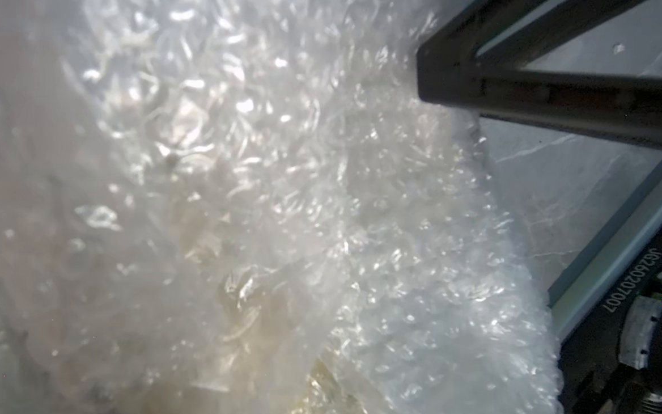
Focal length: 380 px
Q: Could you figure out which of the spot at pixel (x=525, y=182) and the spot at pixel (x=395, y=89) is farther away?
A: spot at pixel (x=525, y=182)
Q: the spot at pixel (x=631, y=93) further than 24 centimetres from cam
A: No
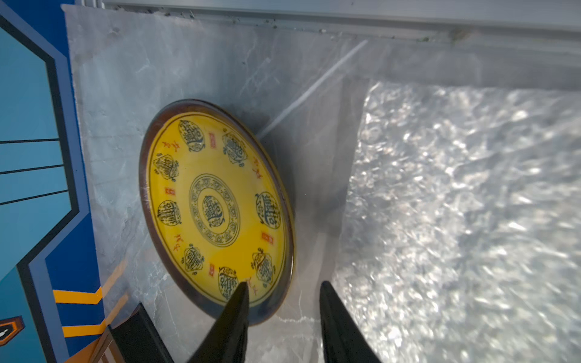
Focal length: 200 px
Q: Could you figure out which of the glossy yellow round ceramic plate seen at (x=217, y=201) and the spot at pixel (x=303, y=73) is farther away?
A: glossy yellow round ceramic plate seen at (x=217, y=201)
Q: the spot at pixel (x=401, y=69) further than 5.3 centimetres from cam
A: Yes
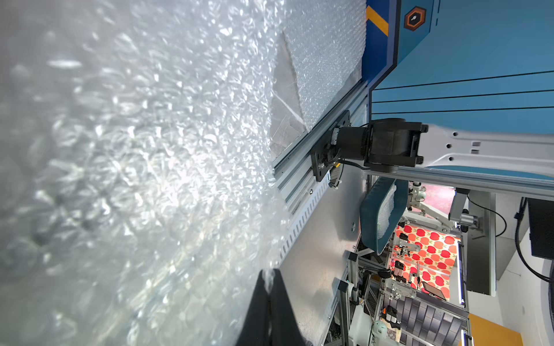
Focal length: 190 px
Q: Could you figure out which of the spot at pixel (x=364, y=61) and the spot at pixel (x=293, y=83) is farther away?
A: spot at pixel (x=364, y=61)
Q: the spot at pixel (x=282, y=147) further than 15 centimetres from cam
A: Yes
